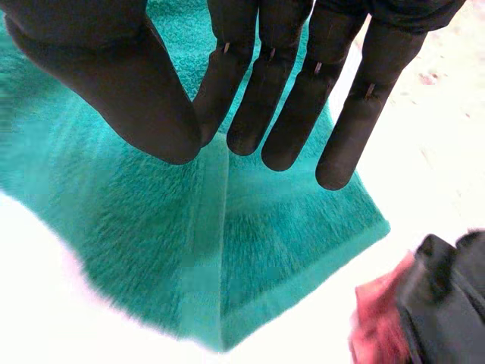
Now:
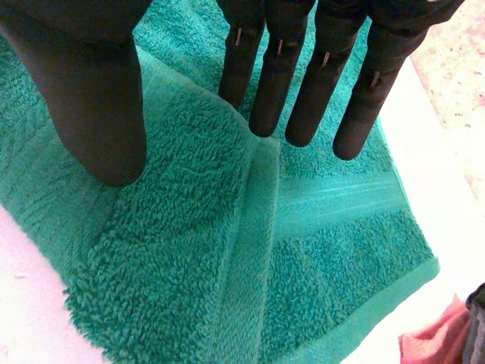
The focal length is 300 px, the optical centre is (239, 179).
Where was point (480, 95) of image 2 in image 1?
[421, 75]
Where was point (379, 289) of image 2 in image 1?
[332, 247]
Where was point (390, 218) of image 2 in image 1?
[341, 191]
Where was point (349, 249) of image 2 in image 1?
[302, 217]
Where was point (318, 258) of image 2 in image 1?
[274, 225]
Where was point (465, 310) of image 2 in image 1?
[414, 260]
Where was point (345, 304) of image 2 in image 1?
[301, 259]
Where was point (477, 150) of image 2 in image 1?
[425, 124]
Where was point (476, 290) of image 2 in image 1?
[422, 242]
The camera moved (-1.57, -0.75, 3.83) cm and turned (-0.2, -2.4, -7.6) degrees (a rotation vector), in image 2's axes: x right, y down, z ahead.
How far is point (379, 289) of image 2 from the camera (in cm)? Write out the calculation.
Same point in image 1: (332, 247)
Lens distortion: small
Without the rotation = (332, 247) rotated by (0.2, 2.4, 7.6) degrees = (336, 259)
Shift in x = 336 - 379 = -43 px
Pixels from centre = 336 - 239 = 97 px
Depth = (focal length × move right - pixels from centre × move ahead) / shift = (300 × (-1.57) - 97 × 3.83) / (-43) = (-471 - 371.51) / (-43) = -842.51 / (-43) = 19.6 cm
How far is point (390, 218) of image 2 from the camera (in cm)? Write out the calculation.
Same point in image 1: (341, 191)
Lens distortion: small
Without the rotation = (341, 191) rotated by (0.2, 2.4, 7.6) degrees = (353, 205)
Shift in x = 353 - 390 = -37 px
Pixels from centre = 353 - 239 = 114 px
Depth = (focal length × move right - pixels from centre × move ahead) / shift = (300 × (-1.57) - 114 × 3.83) / (-37) = (-471 - 436.62) / (-37) = -907.62 / (-37) = 24.5 cm
